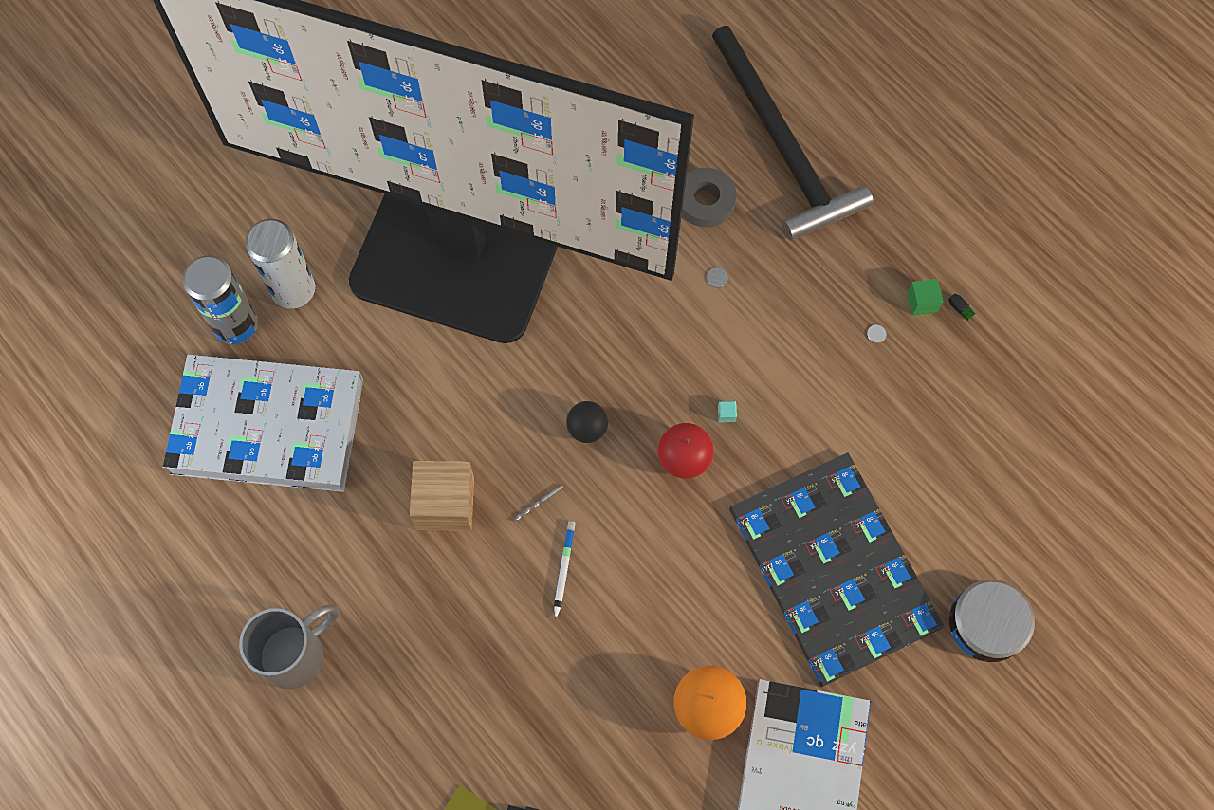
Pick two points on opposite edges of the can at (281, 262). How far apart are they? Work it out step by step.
Real span ~ 5.1 cm
Endpoints: (260, 274), (301, 253)
Span in pixels = sqrt((301 - 260)**2 + (274 - 253)**2) = 46 px
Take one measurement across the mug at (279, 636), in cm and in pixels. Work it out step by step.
Real span ~ 8.5 cm
Endpoints: (245, 625), (323, 651)
Span in pixels = sqrt((323 - 245)**2 + (651 - 625)**2) = 82 px
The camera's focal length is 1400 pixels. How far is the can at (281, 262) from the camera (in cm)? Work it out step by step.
Depth = focal length * real span / span in pixels = 1400 * 5.1 / 46 = 155.2 cm
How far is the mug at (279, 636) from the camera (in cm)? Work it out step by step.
Depth = focal length * real span / span in pixels = 1400 * 8.5 / 82 = 145.1 cm
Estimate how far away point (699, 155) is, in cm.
171.5
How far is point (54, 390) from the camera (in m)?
1.60
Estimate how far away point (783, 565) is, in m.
1.53
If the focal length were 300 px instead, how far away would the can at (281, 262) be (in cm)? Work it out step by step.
Depth = focal length * real span / span in pixels = 300 * 5.1 / 46 = 33.3 cm
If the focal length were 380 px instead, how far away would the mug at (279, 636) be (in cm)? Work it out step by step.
Depth = focal length * real span / span in pixels = 380 * 8.5 / 82 = 39.4 cm
